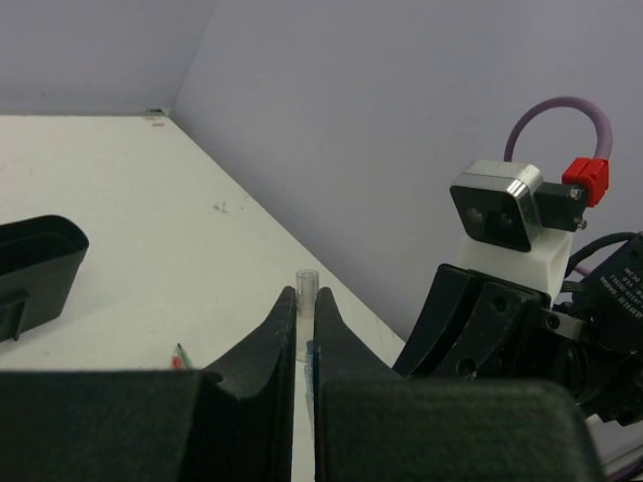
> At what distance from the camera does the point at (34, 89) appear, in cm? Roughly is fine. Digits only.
65
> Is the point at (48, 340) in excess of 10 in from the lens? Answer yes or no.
Yes.
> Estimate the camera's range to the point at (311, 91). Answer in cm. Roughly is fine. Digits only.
76
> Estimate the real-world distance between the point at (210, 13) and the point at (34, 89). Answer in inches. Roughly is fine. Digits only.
13
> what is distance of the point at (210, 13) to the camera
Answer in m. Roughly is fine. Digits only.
0.81
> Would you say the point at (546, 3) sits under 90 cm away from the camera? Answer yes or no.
Yes.
